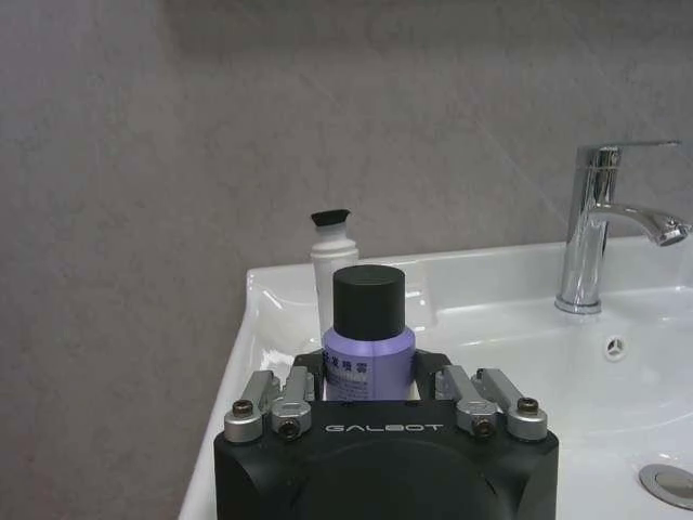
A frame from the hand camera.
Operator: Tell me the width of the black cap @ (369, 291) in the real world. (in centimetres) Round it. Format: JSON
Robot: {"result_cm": 3}
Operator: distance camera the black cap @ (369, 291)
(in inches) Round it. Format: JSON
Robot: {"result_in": 8}
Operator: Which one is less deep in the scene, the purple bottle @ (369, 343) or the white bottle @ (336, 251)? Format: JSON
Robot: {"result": "purple bottle"}
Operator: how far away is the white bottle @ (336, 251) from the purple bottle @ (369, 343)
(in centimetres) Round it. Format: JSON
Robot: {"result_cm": 15}
